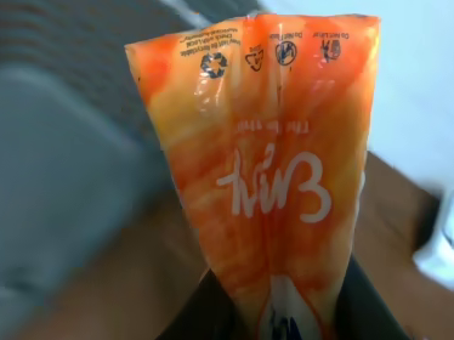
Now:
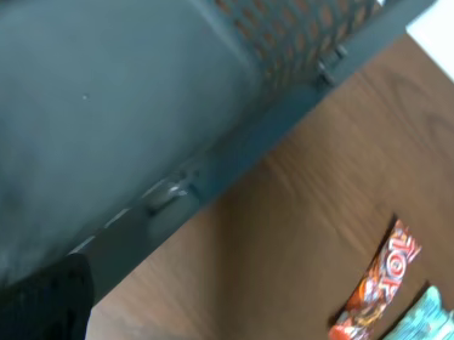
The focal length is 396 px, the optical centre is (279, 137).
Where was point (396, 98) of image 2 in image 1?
hidden
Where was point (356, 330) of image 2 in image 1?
out of view
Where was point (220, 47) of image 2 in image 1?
[97, 148]
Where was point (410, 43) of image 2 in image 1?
hidden
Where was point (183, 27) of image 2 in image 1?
[55, 136]
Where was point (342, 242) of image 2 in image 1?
hidden
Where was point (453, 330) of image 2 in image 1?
out of view
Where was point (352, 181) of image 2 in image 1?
hidden
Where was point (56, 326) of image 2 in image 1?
on the gripper
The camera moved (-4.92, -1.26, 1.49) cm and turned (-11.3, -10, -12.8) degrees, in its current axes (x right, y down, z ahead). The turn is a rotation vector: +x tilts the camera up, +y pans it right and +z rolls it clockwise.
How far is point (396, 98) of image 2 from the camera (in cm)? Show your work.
In image 1: hidden, so can't triangulate
Depth ≈ 59.9 cm
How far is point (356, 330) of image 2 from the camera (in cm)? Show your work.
In image 1: out of view, so can't triangulate
Depth ≈ 45.7 cm
